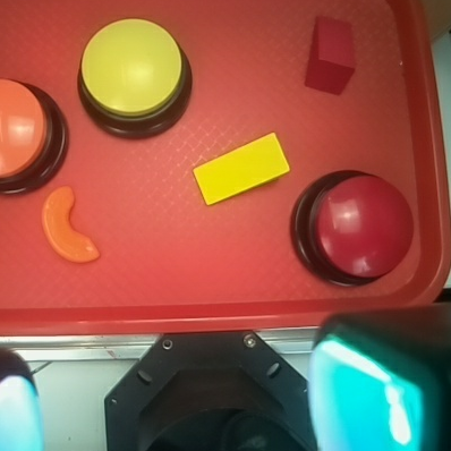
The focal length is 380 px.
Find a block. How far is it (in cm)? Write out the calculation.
Pixel: (257, 163)
Endpoints: (200, 187), (282, 152)
Span in pixels = √((282 - 200)² + (187 - 152)²) = 89 px
Actual span ≈ 6.5 cm
Depth = focal length × actual span / span in pixels = 380 × 6.5 / 89 = 27.8 cm
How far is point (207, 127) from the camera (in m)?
0.293
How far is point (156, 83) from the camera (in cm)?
26.1
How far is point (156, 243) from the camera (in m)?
0.287
